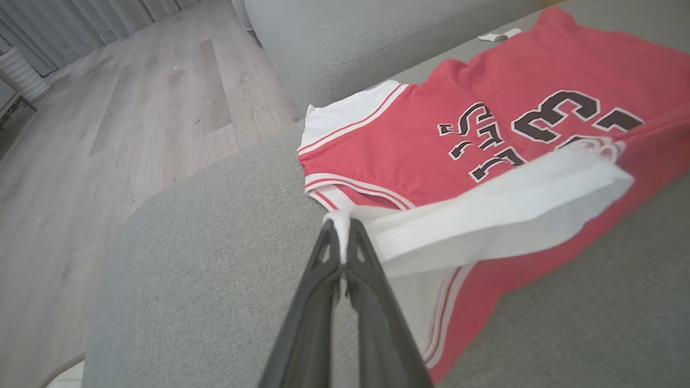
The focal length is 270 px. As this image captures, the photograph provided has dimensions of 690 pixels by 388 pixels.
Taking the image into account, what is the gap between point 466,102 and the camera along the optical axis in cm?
27.9

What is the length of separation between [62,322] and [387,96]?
1.05 m

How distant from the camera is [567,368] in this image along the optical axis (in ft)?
0.49

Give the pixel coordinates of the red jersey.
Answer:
(542, 75)

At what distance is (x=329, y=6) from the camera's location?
0.66 m

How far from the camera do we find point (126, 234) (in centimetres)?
33.6

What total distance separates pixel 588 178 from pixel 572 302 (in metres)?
0.12

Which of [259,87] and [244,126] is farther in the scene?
[259,87]

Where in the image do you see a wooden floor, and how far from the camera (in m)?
[126, 131], 1.324 m

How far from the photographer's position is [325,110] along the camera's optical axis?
0.39m

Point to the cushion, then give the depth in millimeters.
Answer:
(209, 242), 272 millimeters

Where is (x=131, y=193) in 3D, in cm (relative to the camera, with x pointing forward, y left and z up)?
(98.8, 80.4, 0.2)

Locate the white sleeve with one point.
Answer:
[503,208]

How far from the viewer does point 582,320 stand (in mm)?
162

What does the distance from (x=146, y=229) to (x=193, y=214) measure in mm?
70

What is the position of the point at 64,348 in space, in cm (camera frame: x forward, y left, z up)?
(65.3, 74.8, -41.2)

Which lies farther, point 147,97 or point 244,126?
point 147,97

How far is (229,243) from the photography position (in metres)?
0.26

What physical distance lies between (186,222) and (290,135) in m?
0.17

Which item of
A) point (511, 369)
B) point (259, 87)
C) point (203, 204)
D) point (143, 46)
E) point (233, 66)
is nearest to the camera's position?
point (511, 369)

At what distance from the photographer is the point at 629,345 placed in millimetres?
150

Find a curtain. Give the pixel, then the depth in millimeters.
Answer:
[99,9], 2532 millimeters
